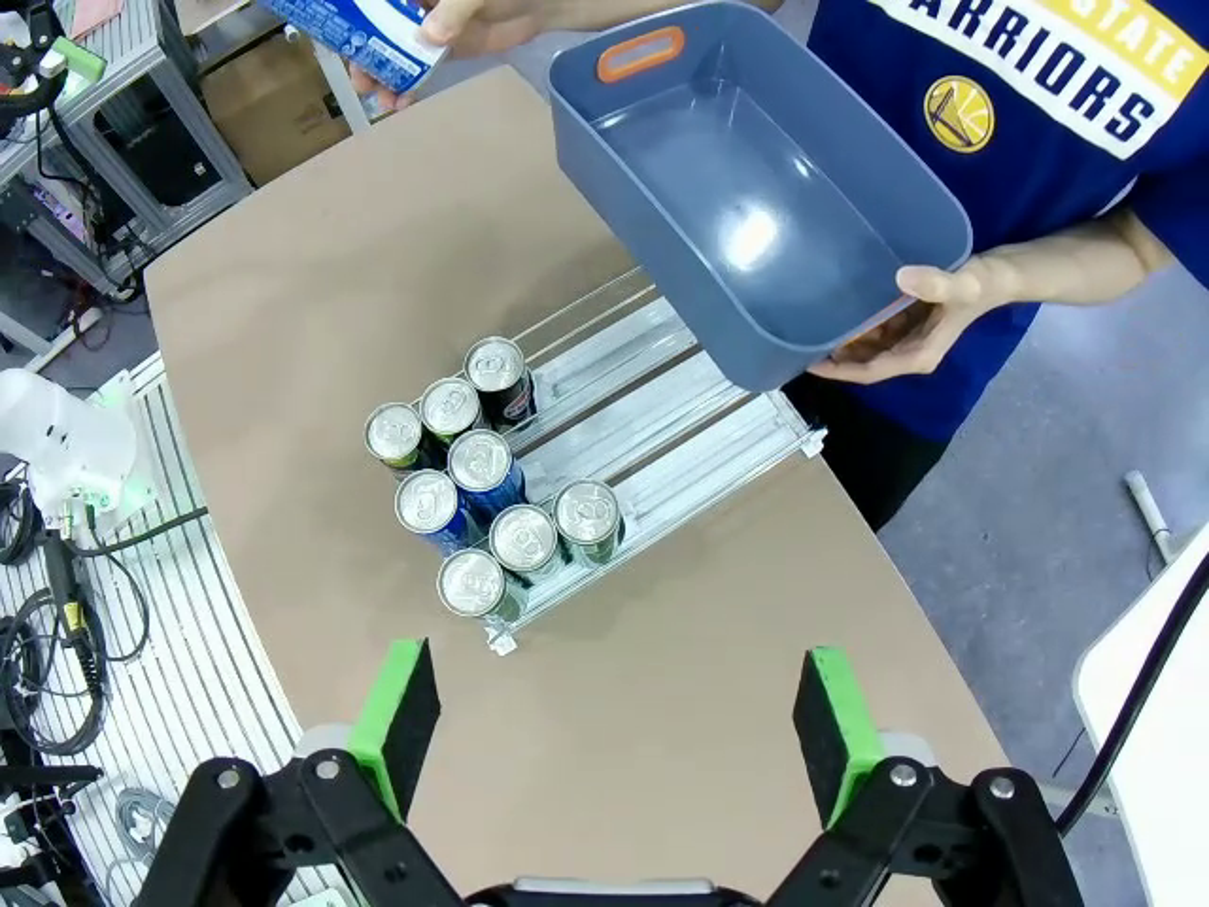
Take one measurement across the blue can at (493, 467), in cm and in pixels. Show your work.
Actual size ≈ 4.9 cm
Endpoints: (460, 488), (513, 455)
Apparent size = √((513 − 460)² + (488 − 455)²) = 62 px
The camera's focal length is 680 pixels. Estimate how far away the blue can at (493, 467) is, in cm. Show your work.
Distance = focal length × actual size ÷ apparent size = 680 × 4.9 ÷ 62 = 53.7 cm
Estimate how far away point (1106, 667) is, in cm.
60.0
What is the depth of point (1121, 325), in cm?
168.4
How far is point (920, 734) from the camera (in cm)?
59.6
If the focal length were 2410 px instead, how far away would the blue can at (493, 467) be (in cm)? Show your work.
Distance = focal length × actual size ÷ apparent size = 2410 × 4.9 ÷ 62 = 190.5 cm
